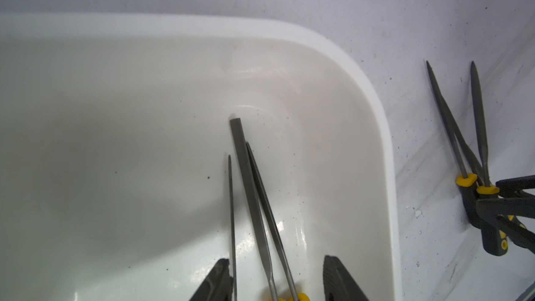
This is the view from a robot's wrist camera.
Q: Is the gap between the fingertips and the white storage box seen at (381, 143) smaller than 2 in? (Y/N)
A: N
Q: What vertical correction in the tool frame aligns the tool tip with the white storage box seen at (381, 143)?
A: up: 2.0 in
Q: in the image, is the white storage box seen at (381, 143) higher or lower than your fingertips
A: higher
